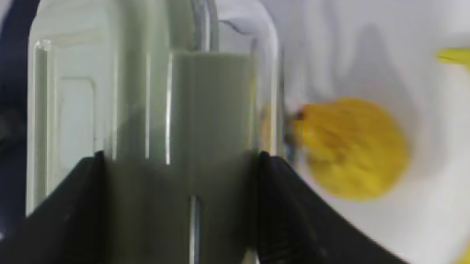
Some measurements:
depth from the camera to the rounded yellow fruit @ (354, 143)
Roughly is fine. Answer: 0.31 m
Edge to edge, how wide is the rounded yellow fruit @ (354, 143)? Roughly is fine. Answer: 0.07 m
